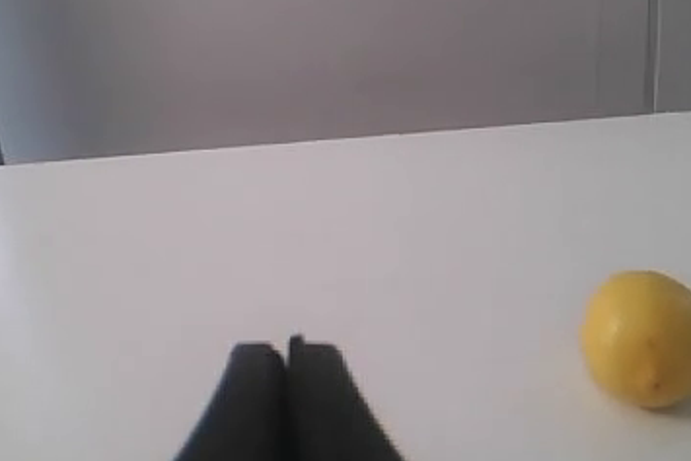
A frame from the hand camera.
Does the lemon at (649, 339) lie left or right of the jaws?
Right.
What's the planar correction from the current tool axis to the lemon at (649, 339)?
6.1 in to the right / 5.5 in down.
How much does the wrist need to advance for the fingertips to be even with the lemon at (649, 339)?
9.7 in.
